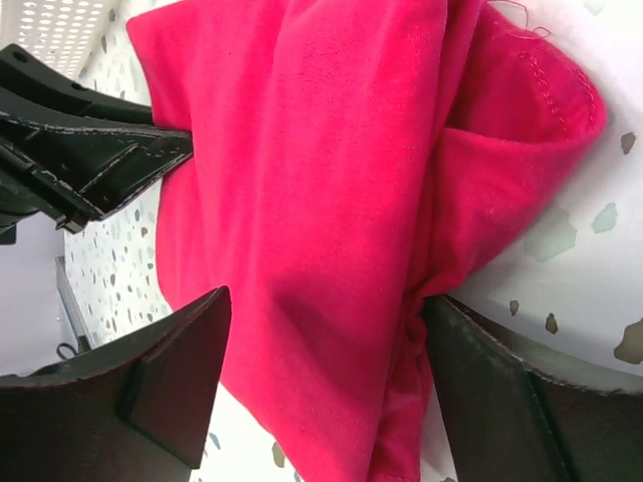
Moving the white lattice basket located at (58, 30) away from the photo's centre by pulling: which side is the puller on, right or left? Left
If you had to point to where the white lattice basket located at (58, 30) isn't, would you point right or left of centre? Right
